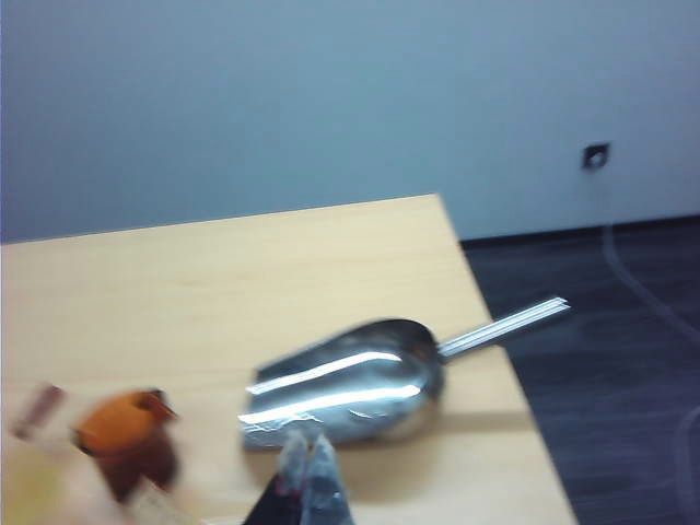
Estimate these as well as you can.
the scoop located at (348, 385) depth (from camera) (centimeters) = 41.5
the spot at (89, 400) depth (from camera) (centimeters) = 45.3
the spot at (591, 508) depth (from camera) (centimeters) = 112.7
